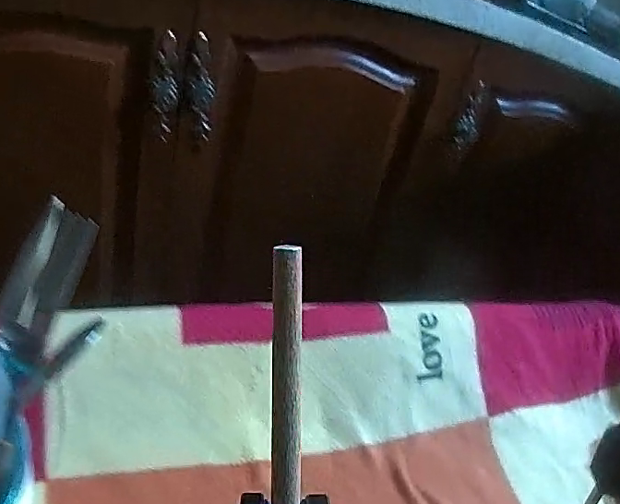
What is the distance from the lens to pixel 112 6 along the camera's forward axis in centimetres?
59.6

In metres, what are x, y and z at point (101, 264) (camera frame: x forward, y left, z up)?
(0.794, 0.301, -0.010)

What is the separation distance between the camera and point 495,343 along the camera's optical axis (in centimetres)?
47.5

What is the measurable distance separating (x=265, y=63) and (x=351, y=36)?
11.9cm

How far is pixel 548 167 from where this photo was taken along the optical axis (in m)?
0.951

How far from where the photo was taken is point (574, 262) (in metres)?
1.062

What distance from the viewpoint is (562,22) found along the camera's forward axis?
1.147 metres

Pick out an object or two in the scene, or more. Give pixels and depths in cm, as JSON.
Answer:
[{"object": "brown wooden chopstick", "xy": [284, 364], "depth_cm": 12.8}]

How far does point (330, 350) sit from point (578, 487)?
24.4cm

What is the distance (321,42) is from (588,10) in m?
0.840

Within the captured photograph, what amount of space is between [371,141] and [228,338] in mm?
505

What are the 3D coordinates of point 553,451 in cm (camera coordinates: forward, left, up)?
(43.7, -21.3, -16.2)

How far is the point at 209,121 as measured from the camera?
2.388 ft

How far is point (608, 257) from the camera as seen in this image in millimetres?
982

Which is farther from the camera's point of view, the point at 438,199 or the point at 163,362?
the point at 438,199

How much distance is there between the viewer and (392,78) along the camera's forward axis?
773 millimetres

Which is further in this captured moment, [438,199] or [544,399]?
[438,199]

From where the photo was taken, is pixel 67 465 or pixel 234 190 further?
pixel 234 190
